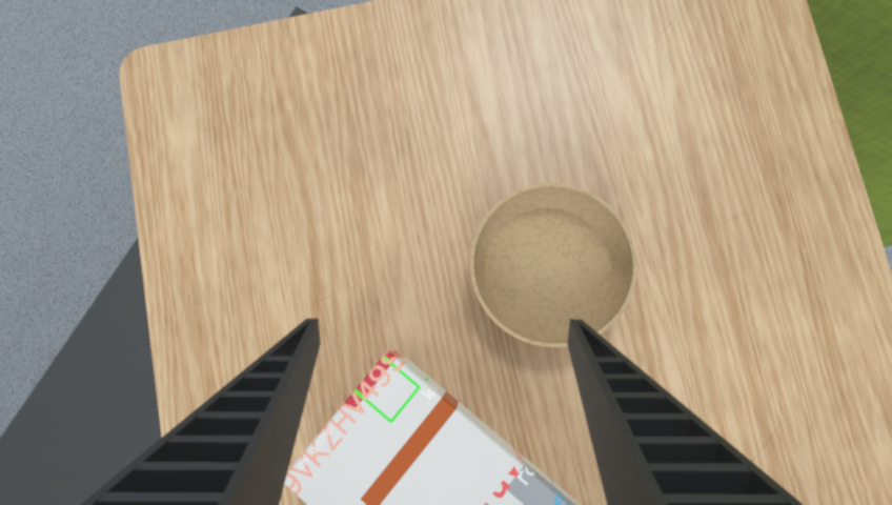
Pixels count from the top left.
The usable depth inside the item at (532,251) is 0.02 m.
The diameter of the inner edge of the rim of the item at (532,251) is 0.07 m.
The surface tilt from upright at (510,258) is 90°.
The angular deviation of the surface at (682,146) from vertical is 90°.
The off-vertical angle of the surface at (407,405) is 90°.
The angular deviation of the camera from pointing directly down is 9°.
